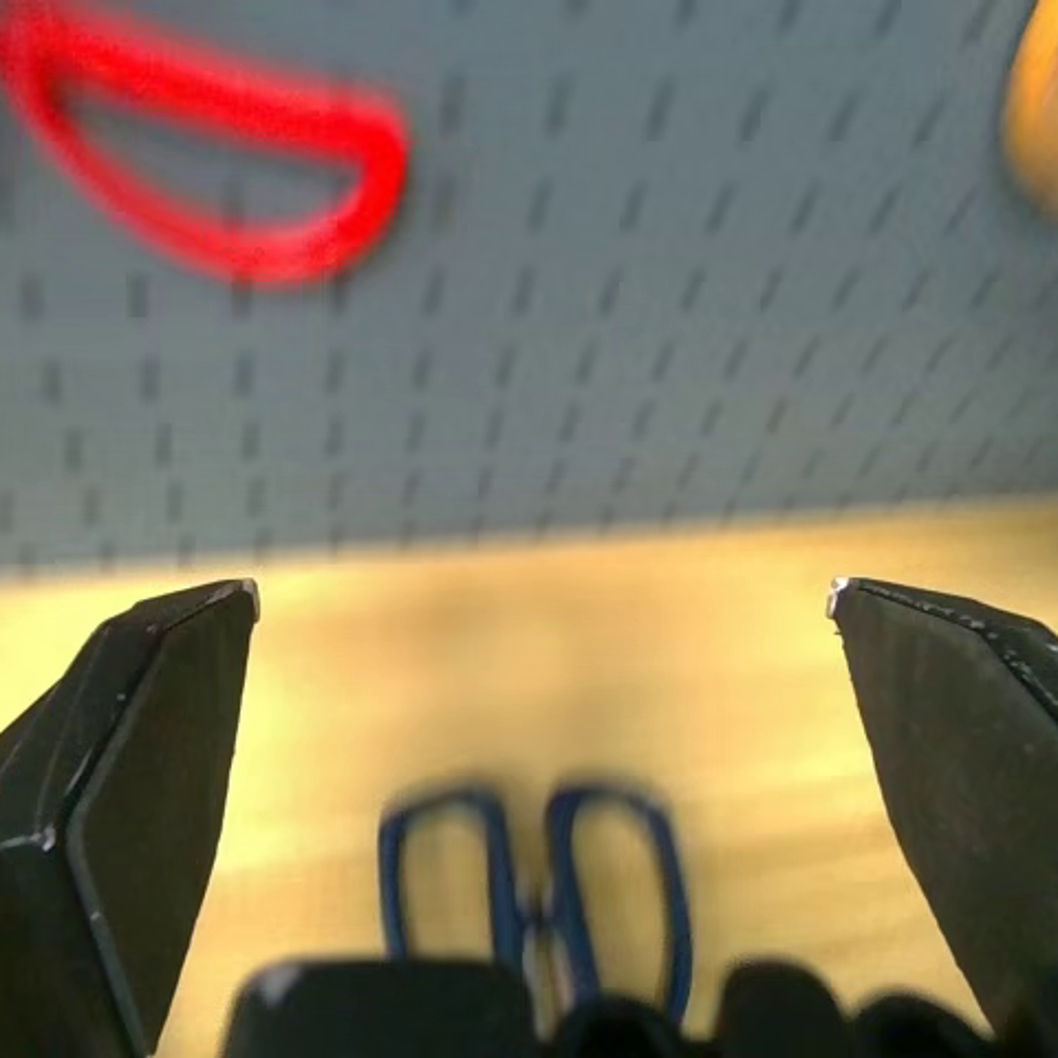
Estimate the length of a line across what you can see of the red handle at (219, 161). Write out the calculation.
True size ≈ 7.8 cm
Edge pixels: (12, 101), (393, 213)
Apparent size = √((393 - 12)² + (213 - 101)²) = 397 px
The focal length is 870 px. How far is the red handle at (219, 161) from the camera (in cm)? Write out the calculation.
Distance from the camera = focal length · true size / apparent size = 870 · 7.8 / 397 = 17.1 cm
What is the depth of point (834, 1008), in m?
0.06
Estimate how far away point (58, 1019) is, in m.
0.07
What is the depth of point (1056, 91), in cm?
20.3
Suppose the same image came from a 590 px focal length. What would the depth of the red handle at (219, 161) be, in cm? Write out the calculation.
Distance from the camera = focal length · true size / apparent size = 590 · 7.8 / 397 = 11.6 cm
